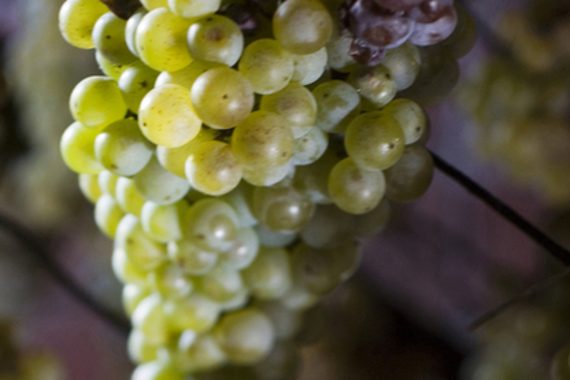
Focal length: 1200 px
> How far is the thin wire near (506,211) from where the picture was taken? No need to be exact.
around 38 cm
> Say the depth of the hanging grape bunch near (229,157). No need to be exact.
around 33 cm
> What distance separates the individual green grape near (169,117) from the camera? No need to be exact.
around 33 cm
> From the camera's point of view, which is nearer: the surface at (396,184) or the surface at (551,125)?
the surface at (396,184)
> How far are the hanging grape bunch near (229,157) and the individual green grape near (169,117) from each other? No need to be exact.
around 2 cm
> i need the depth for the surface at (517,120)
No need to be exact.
around 52 cm
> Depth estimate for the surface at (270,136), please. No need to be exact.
around 33 cm
